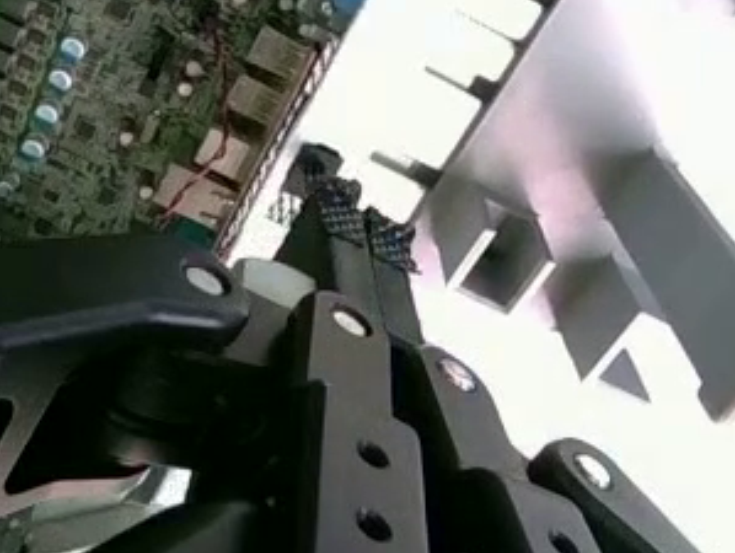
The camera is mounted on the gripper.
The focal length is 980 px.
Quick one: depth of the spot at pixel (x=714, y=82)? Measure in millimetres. 372 millimetres.
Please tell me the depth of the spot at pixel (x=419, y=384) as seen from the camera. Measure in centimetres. 12.3 centimetres.
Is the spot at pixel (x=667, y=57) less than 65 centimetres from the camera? Yes.
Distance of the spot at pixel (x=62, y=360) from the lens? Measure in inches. 3.7 inches.
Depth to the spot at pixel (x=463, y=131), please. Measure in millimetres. 380 millimetres.
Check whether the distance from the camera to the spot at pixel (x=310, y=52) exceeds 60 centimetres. No.
